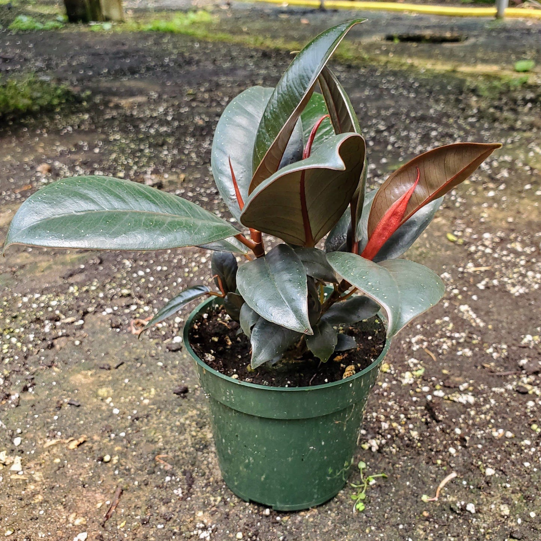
Question: Work out how far the plastic pot rim is from the camera's viewpoint. Use a full sentence.
Answer: Judging by eye, the plastic pot rim is 62.8 centimeters from the camera.

Question: What distance is there between the plastic pot rim at (255, 385) and the green plastic nursery pot at (284, 432)? Use a full sentence.
Answer: A string stretched from the plastic pot rim at (255, 385) to the green plastic nursery pot at (284, 432) would measure 5.6 centimeters.

Question: how far away is the small green seedling at (363, 487) from the camera in this shot
Use a full sentence.
Answer: From where the picture was taken, the small green seedling at (363, 487) is about 74.4 centimeters away.

Question: Which is further off, point (105, 413) or the large green leaf at (111, 217)? Use a full sentence.
Answer: Of point (105, 413) and the large green leaf at (111, 217), the camera is farther from point (105, 413).

Question: quick check: the green plastic nursery pot or point (191, 394) closer to cam? Use a full sentence.
Answer: Of the green plastic nursery pot and point (191, 394), nearest the camera position is the green plastic nursery pot.

